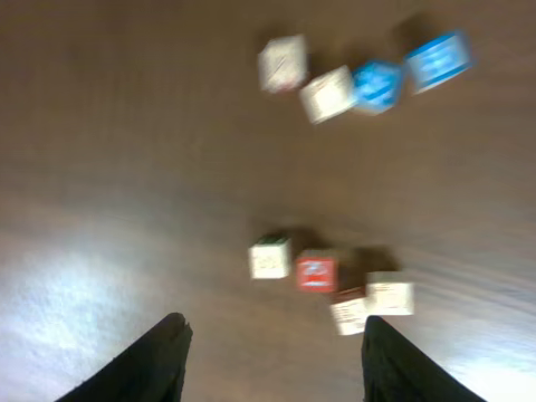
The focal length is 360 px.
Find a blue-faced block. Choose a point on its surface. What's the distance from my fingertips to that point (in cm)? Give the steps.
Where the fingertips would meet: pixel (271, 332), depth ≈ 9.5 cm
Blue-faced block: pixel (440, 59), depth ≈ 28.3 cm
Forward = object depth - fingertip depth = 28.3 - 9.5 = 18.8 cm
Right of the fingertips ≈ 13.2 cm
Down from the fingertips ≈ -14.5 cm
Total distance = √(forward² + right² + down²) = √(18.8² + 13.2² + (-14.5)²) = 27.2 cm
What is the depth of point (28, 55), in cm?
39.3
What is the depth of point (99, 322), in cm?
41.7
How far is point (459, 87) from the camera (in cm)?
31.0
